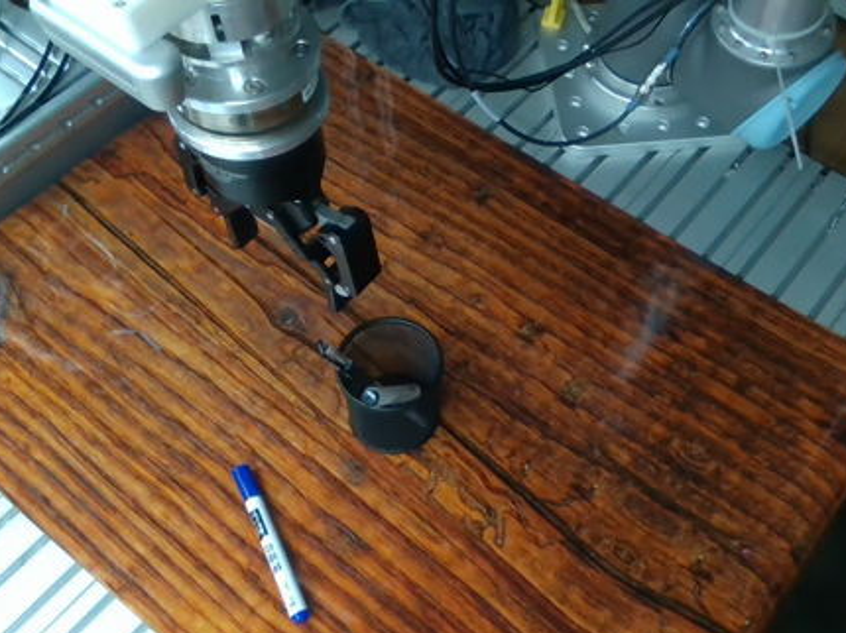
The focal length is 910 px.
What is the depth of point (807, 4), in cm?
77.0
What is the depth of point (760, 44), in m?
0.818
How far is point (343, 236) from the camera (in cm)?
53.6
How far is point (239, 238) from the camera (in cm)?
64.7
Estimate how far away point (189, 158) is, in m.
0.586
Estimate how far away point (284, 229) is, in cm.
56.0
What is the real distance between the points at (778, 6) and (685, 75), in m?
0.143
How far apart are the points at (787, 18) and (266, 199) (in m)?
0.513
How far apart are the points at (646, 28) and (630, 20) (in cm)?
2.0
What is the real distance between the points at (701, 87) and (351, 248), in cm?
50.9
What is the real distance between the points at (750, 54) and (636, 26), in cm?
14.6
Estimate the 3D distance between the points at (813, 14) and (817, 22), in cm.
1.4
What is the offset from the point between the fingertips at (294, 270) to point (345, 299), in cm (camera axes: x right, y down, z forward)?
4.1, 2.3, -3.6
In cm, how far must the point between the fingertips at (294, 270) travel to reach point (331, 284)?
6.9
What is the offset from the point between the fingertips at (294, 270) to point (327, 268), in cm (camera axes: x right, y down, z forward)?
3.3, 0.5, -6.5
